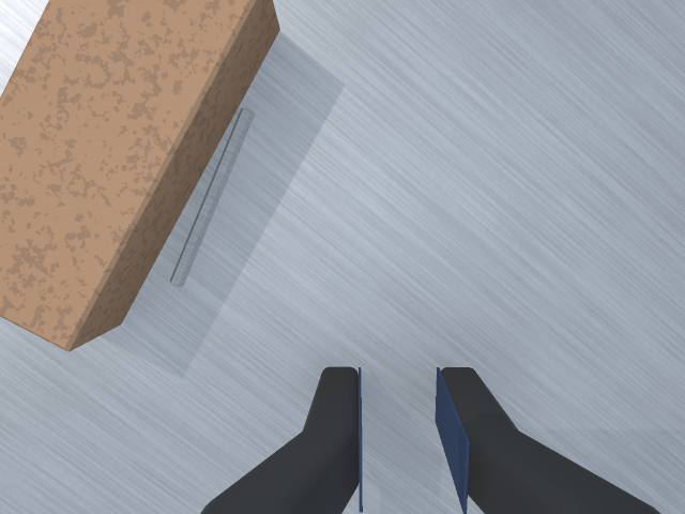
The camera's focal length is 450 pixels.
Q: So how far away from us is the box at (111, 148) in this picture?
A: approx. 8.5 centimeters
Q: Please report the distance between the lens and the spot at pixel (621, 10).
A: approx. 11.0 centimeters
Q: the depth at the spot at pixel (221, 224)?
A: approx. 11.2 centimeters
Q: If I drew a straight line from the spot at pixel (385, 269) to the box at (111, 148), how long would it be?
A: approx. 6.6 centimeters
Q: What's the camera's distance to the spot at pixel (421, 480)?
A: approx. 11.9 centimeters
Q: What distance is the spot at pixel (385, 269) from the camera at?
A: approx. 11.4 centimeters
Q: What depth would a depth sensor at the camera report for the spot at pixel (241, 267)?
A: approx. 11.3 centimeters
